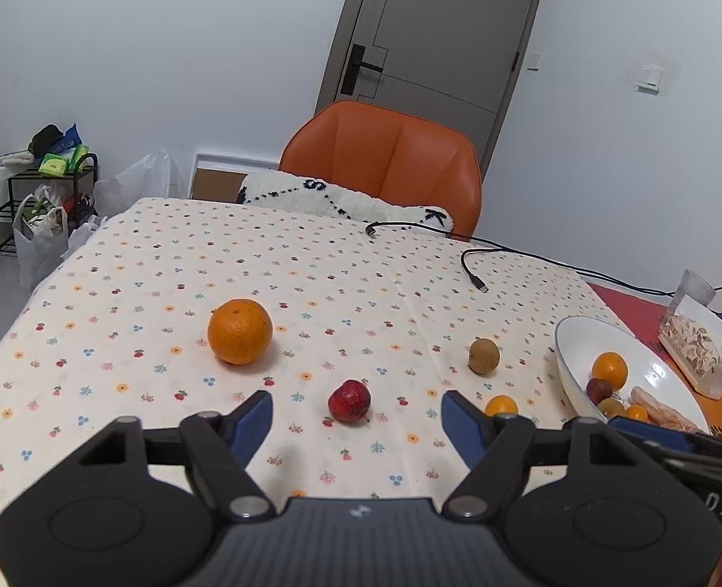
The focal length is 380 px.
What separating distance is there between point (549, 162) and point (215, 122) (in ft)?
4.648

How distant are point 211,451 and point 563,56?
69.69 inches

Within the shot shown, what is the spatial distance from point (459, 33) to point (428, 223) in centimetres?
123.7

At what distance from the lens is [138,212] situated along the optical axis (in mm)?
381

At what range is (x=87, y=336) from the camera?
0.205 m

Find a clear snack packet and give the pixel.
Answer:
(694, 340)

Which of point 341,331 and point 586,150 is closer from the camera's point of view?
point 341,331

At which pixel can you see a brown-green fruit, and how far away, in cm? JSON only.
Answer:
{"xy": [484, 356], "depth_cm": 27.6}

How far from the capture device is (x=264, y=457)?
17.8 centimetres

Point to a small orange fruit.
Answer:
(501,405)

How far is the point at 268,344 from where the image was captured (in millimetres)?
232

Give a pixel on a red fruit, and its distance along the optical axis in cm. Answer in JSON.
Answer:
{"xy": [349, 401], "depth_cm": 20.5}

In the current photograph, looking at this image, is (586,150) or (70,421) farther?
(586,150)

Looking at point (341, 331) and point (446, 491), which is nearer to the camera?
point (446, 491)

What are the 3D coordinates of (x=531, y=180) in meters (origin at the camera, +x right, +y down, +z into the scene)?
(0.720, -0.486, 1.419)

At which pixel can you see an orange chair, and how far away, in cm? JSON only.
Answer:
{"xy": [388, 159], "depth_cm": 87.7}

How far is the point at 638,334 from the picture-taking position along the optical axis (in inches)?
18.41

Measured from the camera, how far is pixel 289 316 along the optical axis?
0.289 meters

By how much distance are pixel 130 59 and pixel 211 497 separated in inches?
71.90

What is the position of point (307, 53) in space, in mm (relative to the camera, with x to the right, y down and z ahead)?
(-228, -1028, 1346)

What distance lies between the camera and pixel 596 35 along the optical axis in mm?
977

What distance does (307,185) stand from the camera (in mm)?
780

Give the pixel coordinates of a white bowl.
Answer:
(571, 370)
